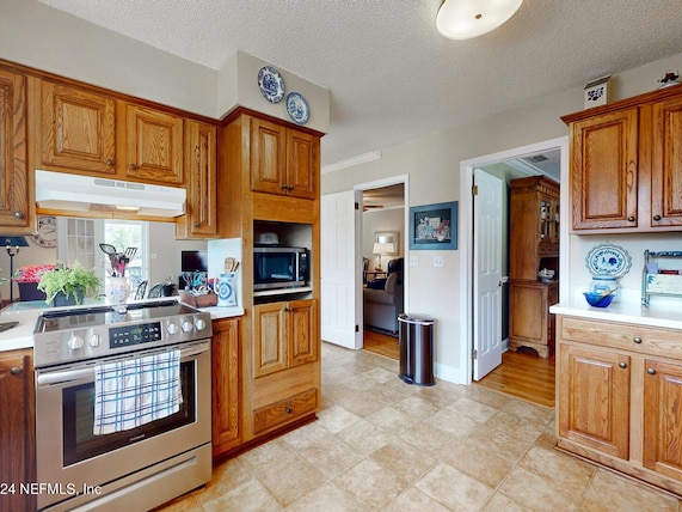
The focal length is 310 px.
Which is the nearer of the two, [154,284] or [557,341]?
[557,341]

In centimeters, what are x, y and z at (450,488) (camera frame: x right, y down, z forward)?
(61, 127, 170)

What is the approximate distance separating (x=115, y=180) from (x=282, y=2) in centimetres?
135

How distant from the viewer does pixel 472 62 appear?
6.82 feet

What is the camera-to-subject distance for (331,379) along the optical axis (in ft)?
10.4

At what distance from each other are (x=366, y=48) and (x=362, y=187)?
2.15 m

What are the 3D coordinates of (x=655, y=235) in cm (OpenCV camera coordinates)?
(212, -14, 203)

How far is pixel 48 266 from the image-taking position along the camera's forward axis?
2.08 m

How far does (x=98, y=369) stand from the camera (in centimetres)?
147

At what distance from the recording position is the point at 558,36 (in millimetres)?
1809

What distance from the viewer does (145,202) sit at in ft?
6.20

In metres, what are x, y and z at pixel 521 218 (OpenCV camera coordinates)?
(2.34, -0.48, 3.97)

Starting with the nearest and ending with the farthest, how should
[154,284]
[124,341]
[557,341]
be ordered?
[124,341] → [557,341] → [154,284]

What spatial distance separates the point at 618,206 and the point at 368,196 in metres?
5.26

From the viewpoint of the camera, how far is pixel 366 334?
501cm

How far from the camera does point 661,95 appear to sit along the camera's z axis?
5.80 feet

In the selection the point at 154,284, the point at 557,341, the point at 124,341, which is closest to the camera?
the point at 124,341

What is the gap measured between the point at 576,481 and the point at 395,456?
39.8 inches

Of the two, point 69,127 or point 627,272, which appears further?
point 627,272

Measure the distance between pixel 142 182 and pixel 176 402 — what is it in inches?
51.5

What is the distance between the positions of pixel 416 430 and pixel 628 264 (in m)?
1.90

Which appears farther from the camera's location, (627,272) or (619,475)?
(627,272)

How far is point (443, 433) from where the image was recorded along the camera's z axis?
222cm
